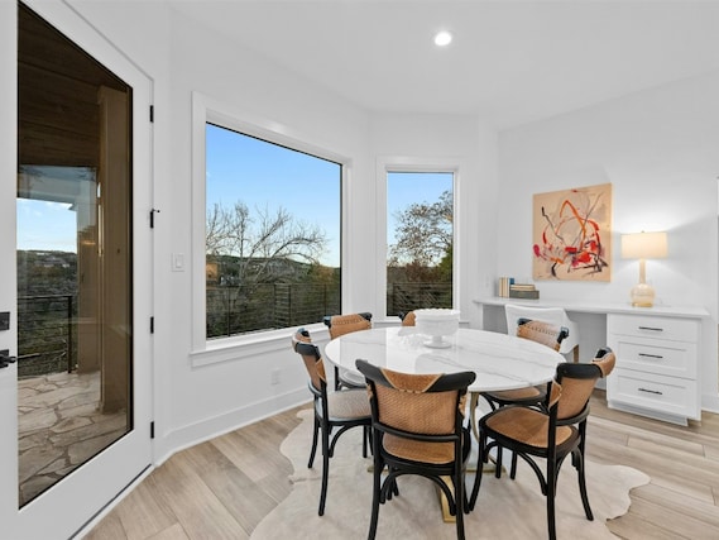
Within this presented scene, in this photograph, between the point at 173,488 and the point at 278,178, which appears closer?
the point at 173,488

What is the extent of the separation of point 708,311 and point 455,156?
109 inches

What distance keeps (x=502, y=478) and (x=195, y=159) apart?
2909 millimetres

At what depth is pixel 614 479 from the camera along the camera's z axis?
195 cm

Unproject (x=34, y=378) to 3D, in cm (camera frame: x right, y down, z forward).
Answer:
(-137, 46, 154)

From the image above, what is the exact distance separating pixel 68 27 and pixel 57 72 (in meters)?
0.22

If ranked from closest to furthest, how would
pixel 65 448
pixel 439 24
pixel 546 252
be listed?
pixel 65 448 < pixel 439 24 < pixel 546 252

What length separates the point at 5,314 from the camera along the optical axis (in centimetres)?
137

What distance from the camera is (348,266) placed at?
3.69 metres

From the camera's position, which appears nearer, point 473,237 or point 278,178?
point 278,178

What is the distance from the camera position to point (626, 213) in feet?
10.9

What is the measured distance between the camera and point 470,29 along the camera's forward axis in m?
2.48

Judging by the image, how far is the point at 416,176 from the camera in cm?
395

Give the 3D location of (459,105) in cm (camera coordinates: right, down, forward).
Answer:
(107, -175, 360)

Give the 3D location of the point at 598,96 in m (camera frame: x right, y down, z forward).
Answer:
(2.43, -1.76, 3.35)

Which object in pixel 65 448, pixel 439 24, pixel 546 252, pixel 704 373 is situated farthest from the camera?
pixel 546 252

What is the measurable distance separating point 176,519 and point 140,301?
119 cm

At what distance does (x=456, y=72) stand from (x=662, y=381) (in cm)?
315

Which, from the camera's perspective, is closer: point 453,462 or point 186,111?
point 453,462

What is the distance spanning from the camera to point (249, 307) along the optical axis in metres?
2.99

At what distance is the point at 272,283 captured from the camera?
3160 mm

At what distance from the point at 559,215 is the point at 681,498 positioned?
9.04ft

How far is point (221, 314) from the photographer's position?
2810 millimetres
